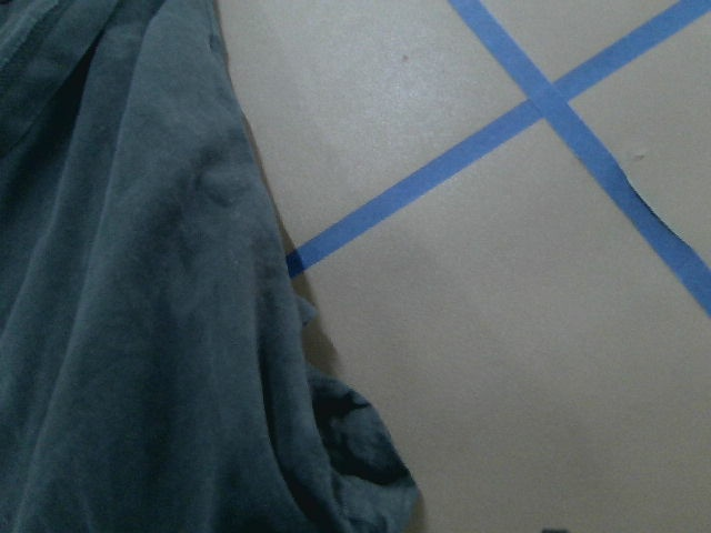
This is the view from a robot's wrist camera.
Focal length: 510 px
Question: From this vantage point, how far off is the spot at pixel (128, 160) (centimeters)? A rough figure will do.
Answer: 19

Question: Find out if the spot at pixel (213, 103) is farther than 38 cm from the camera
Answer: no

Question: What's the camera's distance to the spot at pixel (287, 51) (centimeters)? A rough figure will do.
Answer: 24

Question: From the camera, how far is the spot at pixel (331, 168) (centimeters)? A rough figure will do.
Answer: 21

